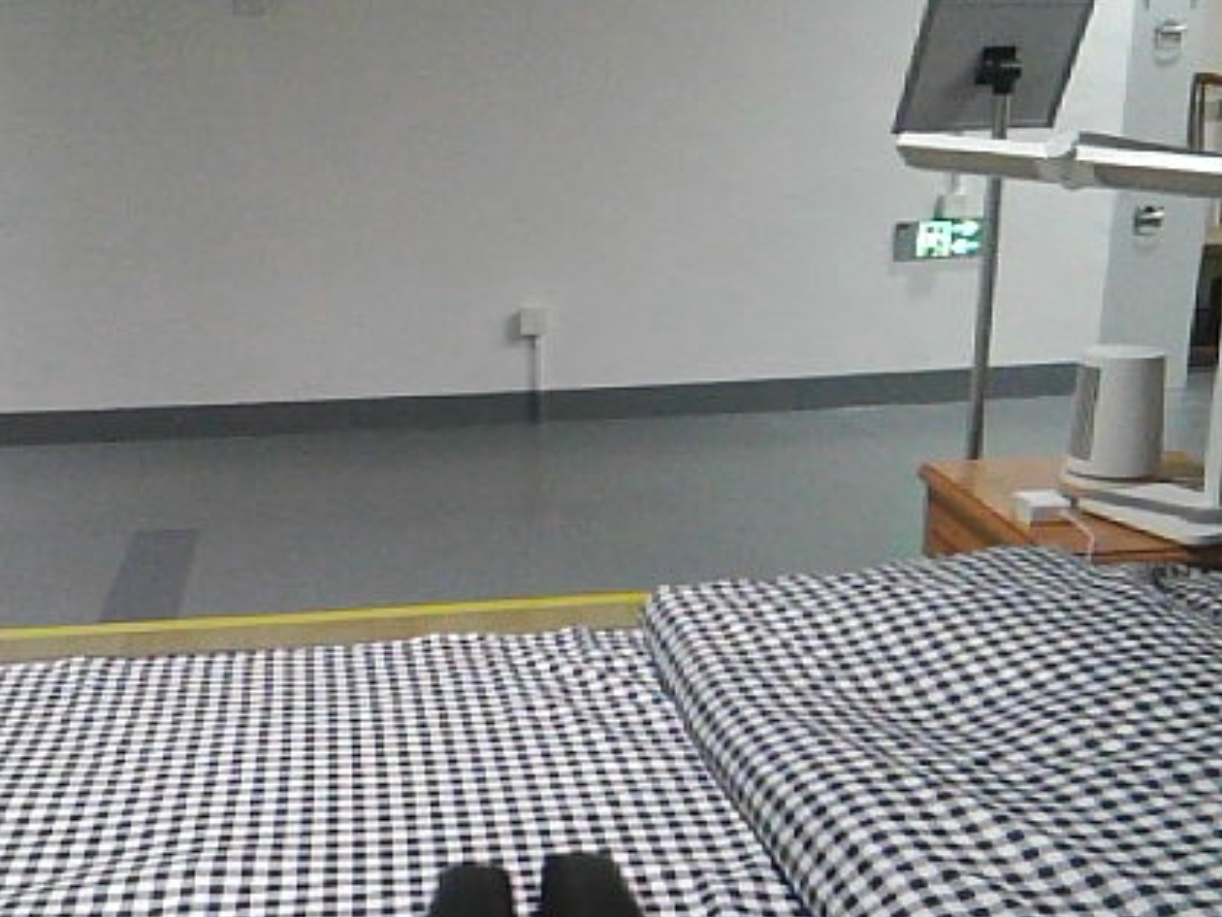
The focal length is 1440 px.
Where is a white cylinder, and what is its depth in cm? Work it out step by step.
Pixel: (1118, 429)
Opposite edges: (1111, 479), (1127, 343)
Apparent span = √((1127 − 1111)² + (479 − 343)²) = 137 px
Physical span ≈ 18.4 cm
Depth = focal length × physical span / apparent span = 1440 × 18.4 / 137 = 193.4 cm
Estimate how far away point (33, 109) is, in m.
4.278
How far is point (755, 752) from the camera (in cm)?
113.9
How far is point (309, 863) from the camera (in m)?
1.086
